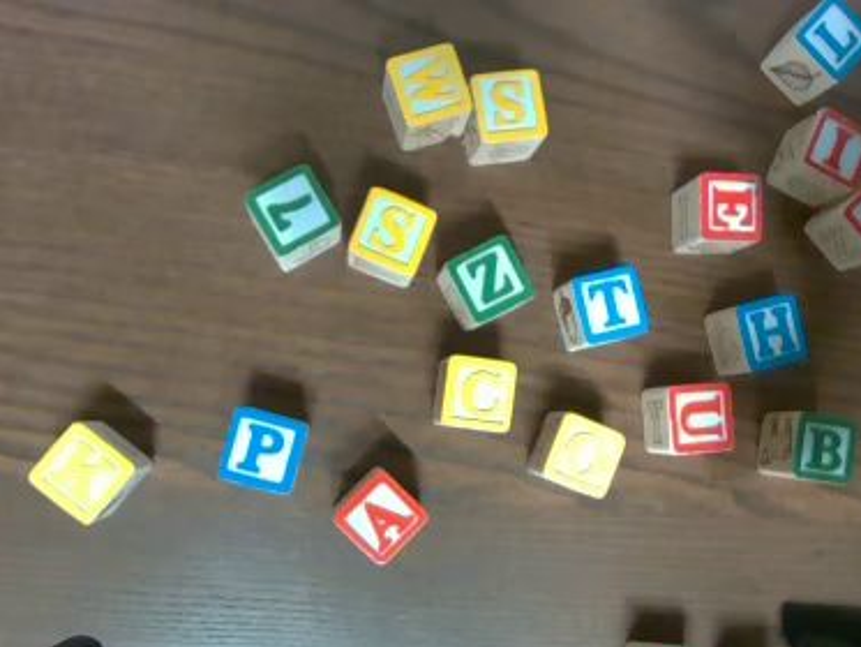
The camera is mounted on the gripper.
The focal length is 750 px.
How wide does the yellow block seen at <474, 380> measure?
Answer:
Somewhere near 3.2 cm.
